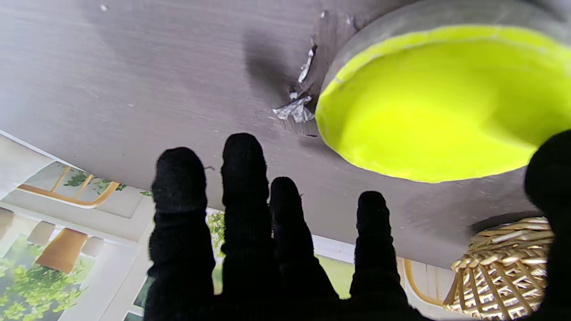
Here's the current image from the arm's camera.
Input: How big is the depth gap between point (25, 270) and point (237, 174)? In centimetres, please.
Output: 41.4 centimeters
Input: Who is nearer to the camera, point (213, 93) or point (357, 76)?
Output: point (357, 76)
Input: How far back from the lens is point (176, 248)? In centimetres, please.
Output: 9.0 centimeters
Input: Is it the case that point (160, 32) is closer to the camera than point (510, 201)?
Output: yes
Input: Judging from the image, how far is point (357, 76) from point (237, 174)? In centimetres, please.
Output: 5.3 centimeters
